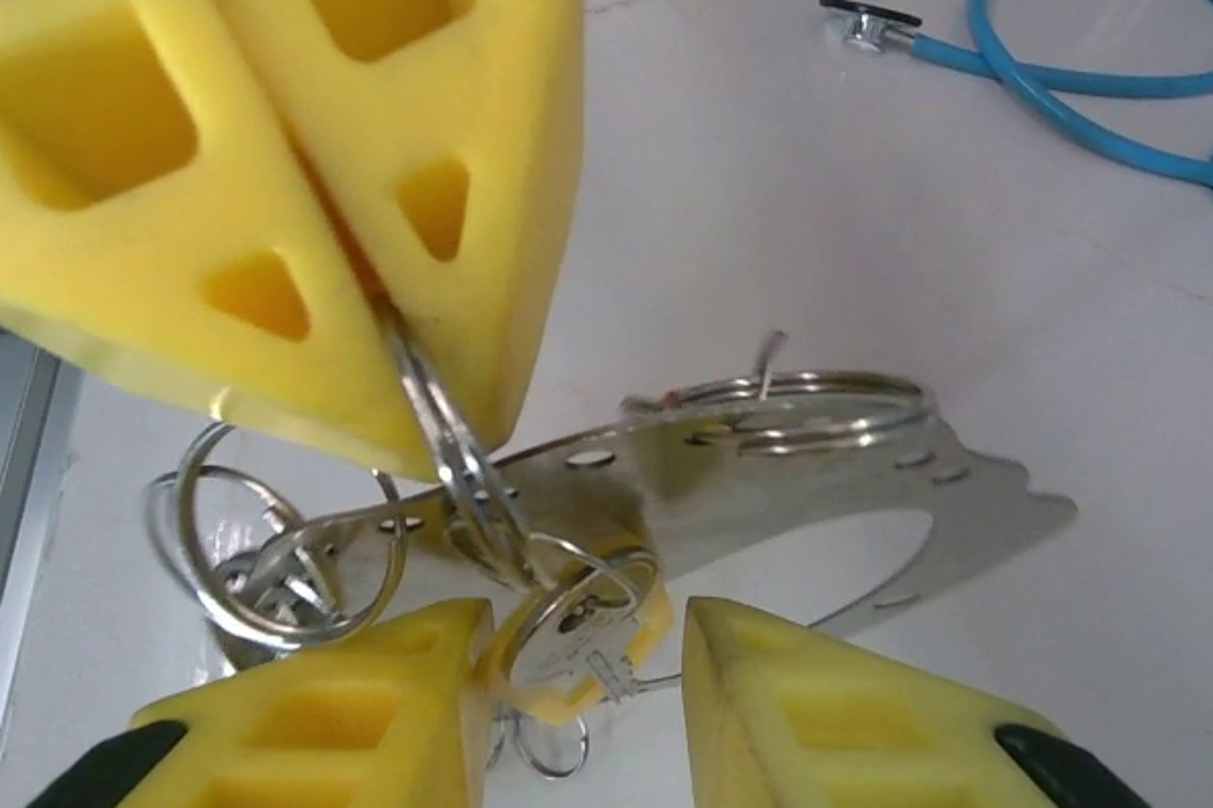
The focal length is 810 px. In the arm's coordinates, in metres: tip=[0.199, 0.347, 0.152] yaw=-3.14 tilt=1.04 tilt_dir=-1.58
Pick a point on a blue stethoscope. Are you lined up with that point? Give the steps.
Blue stethoscope: at (873, 23)
Going straight down, the gripper lands at: (572, 767)
Gap right in the image ≈ 0.129 m
Gap up in the image ≈ 0.296 m
Image right, in the arm's axes = (cos(yaw), sin(yaw)) = (cos(-3.14), sin(-3.14)) = (-1.000, -0.002)
Image up, in the arm's axes = (-sin(yaw), cos(yaw)) = (0.002, -1.000)
Move = gap right * image right + gap up * image up = 0.129 * (-1.000, -0.002) + 0.296 * (0.002, -1.000) = (-0.128, -0.296) m
New position = tip + move = (0.199, 0.347) + (-0.128, -0.296) = (0.071, 0.051) m
Distance to move = sqrt((-0.128)^2 + (-0.296)^2) = 0.322 m
Lined up (within 0.02 m)? 0.322 >= 0.02, so no
